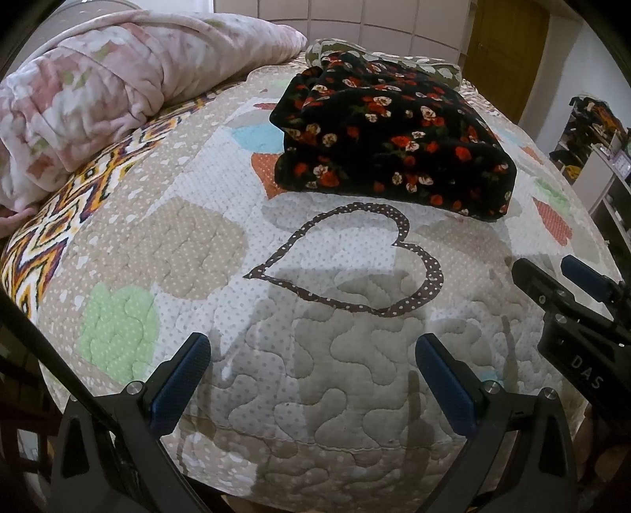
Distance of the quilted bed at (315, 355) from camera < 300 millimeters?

Yep.

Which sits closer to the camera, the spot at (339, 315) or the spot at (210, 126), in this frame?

The spot at (339, 315).

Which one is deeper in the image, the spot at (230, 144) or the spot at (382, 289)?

The spot at (230, 144).

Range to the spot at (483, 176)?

162 millimeters.

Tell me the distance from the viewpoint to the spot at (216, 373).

111 millimeters.

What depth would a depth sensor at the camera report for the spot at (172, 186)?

205 millimeters.

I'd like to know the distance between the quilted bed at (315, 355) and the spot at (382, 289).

60 millimeters.

